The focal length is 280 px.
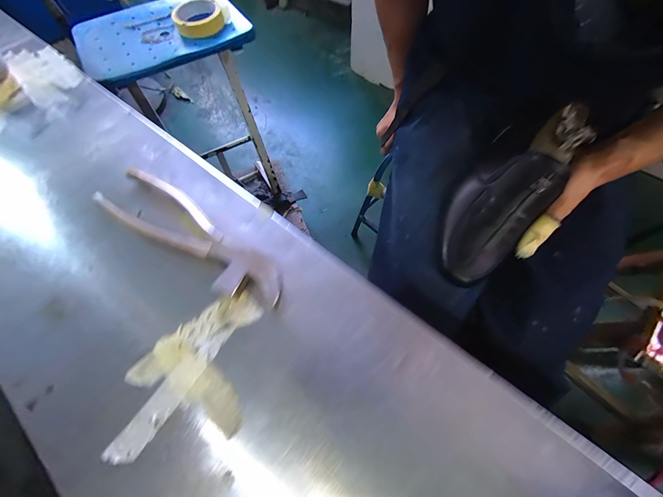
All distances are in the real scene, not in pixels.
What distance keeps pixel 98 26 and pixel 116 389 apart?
28.22 inches

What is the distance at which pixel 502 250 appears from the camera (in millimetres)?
343

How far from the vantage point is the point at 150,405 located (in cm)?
18.6

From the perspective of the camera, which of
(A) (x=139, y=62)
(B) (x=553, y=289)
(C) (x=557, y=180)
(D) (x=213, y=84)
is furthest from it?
(D) (x=213, y=84)

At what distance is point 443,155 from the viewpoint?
39.8 centimetres

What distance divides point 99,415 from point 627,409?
101.3 centimetres

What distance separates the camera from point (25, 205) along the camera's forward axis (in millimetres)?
361

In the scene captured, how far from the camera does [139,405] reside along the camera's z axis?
0.186m

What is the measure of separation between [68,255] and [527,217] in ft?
1.535

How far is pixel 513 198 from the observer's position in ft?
1.085

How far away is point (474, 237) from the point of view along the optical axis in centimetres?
34.7

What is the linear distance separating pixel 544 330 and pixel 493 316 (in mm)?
58

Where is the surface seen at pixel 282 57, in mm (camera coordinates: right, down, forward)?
(-281, -1084, 1596)

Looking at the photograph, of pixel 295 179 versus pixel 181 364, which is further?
pixel 295 179

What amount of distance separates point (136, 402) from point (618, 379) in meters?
1.059

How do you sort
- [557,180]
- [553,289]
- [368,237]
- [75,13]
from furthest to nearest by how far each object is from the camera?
[75,13] > [368,237] > [553,289] > [557,180]

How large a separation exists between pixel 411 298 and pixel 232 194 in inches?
11.62

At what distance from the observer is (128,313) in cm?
21.6

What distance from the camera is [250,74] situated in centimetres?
150.6

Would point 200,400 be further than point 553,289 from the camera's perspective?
No

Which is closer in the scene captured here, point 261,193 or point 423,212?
point 423,212

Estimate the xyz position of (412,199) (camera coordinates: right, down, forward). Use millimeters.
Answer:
(123, -75, 424)

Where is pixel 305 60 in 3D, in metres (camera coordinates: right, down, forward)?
(-0.146, -1.052, 1.573)
